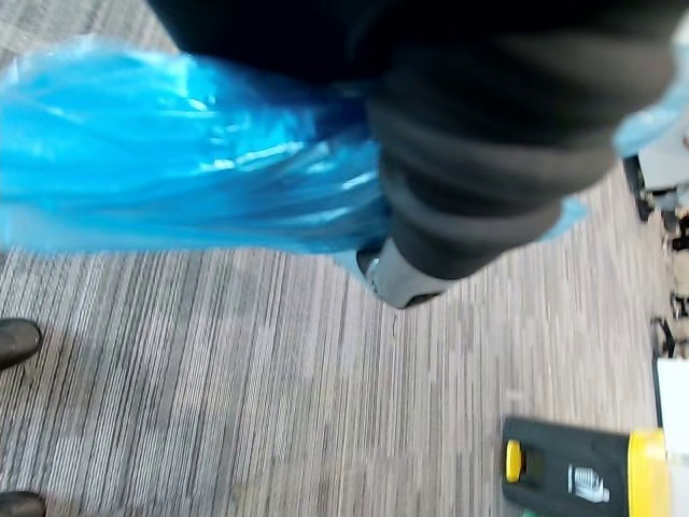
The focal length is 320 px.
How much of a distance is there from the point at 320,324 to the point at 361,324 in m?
0.132

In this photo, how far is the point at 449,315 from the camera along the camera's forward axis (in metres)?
1.137

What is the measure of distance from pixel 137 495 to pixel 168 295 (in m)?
0.314

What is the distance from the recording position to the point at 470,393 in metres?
1.163

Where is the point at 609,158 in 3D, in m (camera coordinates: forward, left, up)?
(0.073, -0.057, 0.025)

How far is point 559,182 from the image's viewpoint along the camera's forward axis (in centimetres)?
7.0

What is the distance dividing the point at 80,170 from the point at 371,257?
3.62 inches

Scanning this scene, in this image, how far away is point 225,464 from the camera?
1.962 ft

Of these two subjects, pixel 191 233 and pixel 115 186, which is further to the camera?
pixel 191 233

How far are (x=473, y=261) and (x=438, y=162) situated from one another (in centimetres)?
4.2

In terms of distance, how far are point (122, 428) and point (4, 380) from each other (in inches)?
6.46

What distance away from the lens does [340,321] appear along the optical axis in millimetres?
811

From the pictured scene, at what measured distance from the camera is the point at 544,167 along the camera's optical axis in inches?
2.58

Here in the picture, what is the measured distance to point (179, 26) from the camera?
68 millimetres

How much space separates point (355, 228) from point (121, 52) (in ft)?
0.249

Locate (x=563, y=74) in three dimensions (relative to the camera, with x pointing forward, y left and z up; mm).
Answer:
(47, -30, 28)

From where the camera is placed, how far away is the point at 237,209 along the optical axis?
84 millimetres

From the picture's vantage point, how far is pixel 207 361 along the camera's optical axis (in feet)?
1.970

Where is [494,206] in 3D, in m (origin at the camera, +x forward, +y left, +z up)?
(0.074, -0.031, 0.014)

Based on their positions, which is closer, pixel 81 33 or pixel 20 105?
pixel 20 105

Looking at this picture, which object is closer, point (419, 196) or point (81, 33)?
point (419, 196)

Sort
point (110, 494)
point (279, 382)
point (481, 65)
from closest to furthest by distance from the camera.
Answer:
point (481, 65) → point (110, 494) → point (279, 382)

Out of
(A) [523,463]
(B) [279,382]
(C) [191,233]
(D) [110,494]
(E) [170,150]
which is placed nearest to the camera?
(E) [170,150]
